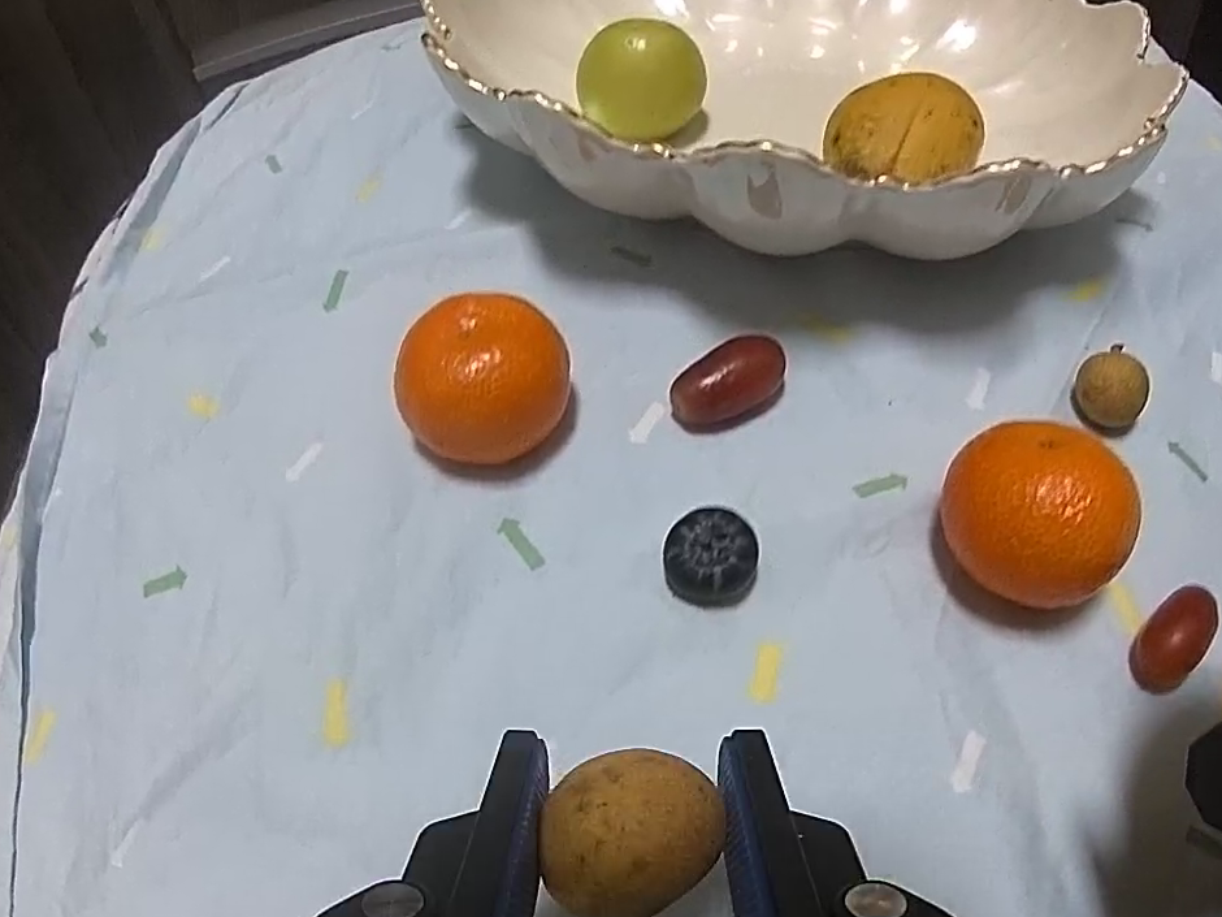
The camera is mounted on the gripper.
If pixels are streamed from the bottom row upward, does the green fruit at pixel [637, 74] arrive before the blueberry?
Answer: No
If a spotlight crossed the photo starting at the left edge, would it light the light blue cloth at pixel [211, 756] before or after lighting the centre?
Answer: Before
